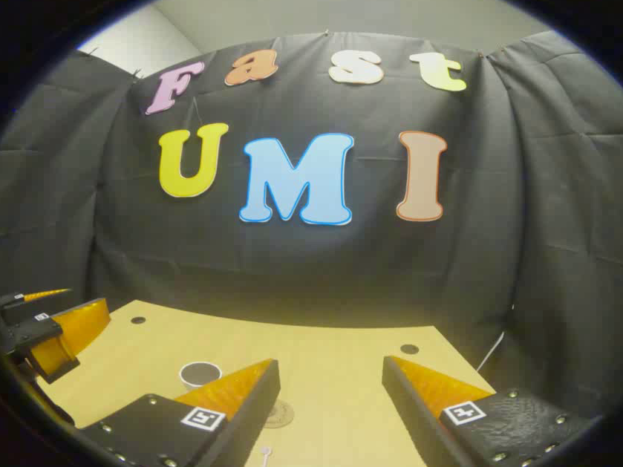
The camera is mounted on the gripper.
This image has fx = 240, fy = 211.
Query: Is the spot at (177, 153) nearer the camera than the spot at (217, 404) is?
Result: No
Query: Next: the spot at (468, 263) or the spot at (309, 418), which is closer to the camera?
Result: spot at (309, 418)
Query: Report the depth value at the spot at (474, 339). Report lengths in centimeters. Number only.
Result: 58.6
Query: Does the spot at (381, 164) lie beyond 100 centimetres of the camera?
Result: No
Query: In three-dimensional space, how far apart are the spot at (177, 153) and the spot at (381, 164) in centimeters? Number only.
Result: 73.4
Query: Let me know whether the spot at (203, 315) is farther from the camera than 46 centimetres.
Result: Yes
